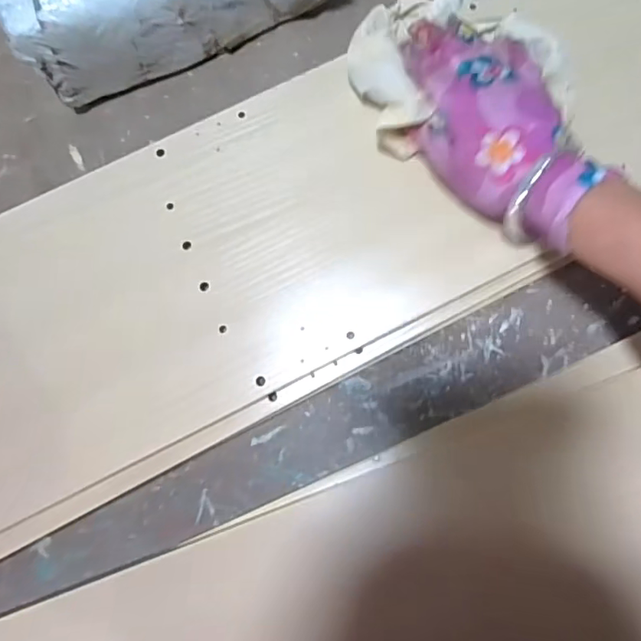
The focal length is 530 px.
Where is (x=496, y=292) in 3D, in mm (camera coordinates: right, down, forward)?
(122, -21, 361)

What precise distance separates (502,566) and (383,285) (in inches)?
7.17

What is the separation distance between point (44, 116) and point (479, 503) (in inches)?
17.87

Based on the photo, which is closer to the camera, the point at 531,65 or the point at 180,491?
the point at 531,65

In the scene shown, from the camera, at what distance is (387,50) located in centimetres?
33.2

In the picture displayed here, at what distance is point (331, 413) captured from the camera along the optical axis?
0.39m

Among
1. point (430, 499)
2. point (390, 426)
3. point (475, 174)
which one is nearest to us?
point (475, 174)

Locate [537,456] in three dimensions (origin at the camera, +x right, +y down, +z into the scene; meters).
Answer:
(0.135, 0.082, 0.336)

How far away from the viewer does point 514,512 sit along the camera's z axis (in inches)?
13.10

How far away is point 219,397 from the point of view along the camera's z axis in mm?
355

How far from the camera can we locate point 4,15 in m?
0.34

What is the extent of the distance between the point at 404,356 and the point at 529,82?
205mm

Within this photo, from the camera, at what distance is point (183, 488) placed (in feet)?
1.30

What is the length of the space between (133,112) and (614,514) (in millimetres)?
456

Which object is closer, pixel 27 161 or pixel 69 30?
pixel 69 30

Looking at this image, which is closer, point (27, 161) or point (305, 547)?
point (305, 547)

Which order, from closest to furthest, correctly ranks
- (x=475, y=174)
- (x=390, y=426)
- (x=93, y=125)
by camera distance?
(x=475, y=174) < (x=390, y=426) < (x=93, y=125)

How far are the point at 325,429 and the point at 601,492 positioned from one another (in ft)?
0.59

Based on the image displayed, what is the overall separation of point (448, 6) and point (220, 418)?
1.077 ft

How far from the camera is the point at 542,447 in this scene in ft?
1.10

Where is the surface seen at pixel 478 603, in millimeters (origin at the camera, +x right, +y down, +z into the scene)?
(92, 161, 327)

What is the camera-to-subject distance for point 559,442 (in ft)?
1.10

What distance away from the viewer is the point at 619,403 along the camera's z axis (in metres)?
0.34
